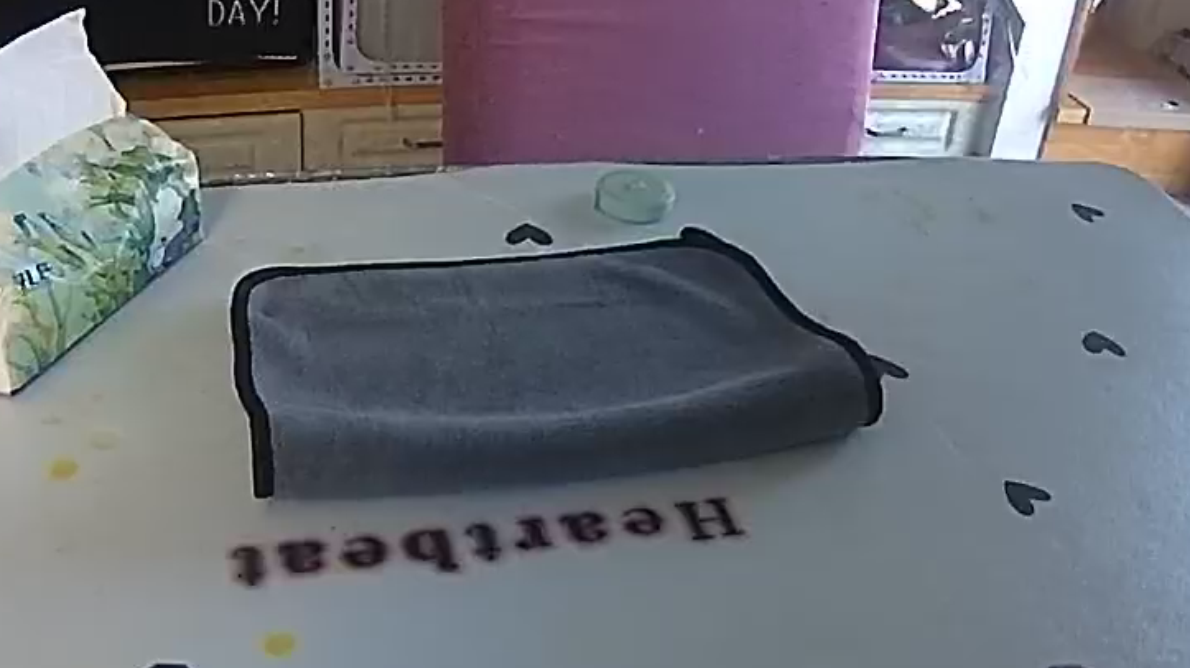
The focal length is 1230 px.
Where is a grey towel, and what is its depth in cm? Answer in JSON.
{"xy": [624, 359], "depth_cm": 62.2}
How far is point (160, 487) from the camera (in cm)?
51.7
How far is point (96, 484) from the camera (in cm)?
51.4
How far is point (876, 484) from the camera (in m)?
0.58
